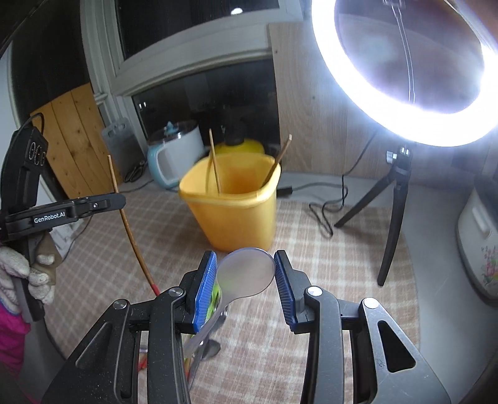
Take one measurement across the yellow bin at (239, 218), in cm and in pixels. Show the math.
True span: about 17.1 cm
Edge pixels: (223, 250), (232, 153)
Apparent span = sqrt((232 - 223)^2 + (250 - 153)^2) = 97 px
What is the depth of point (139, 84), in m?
0.496
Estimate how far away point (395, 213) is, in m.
0.203
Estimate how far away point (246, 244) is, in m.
0.304
